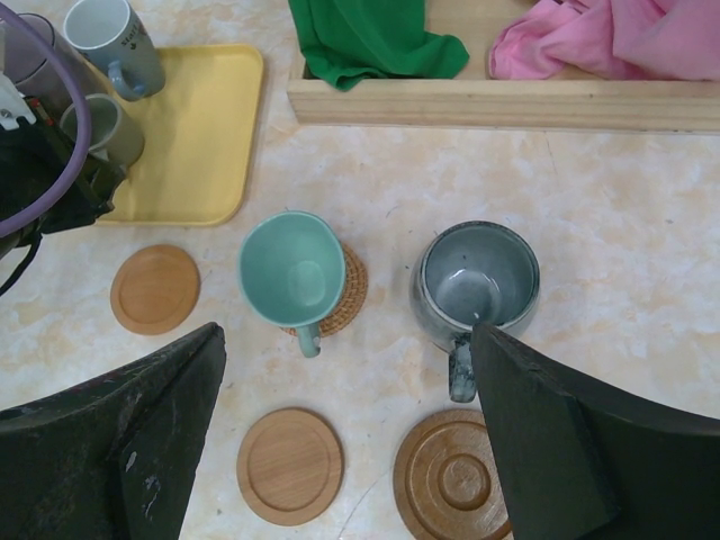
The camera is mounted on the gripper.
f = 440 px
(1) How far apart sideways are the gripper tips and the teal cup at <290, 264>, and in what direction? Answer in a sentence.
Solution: The left/right gap between the gripper fingers and the teal cup at <290, 264> measures 2.3in to the left.
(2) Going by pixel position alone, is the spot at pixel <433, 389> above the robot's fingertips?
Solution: No.
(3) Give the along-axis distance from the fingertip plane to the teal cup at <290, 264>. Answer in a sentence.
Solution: Along the tool axis, the teal cup at <290, 264> sits beyond the tool tip by 7.2in.
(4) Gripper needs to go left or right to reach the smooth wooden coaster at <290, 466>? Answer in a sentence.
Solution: The smooth wooden coaster at <290, 466> is positioned to the gripper's left.
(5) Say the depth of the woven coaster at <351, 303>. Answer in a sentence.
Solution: Along the camera's viewing axis, the woven coaster at <351, 303> is 15.5in out.
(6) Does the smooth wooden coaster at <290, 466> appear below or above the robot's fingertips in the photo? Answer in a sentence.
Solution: The smooth wooden coaster at <290, 466> appears below the robot's fingertips in the photo.
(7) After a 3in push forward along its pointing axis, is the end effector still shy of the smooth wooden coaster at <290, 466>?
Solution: No
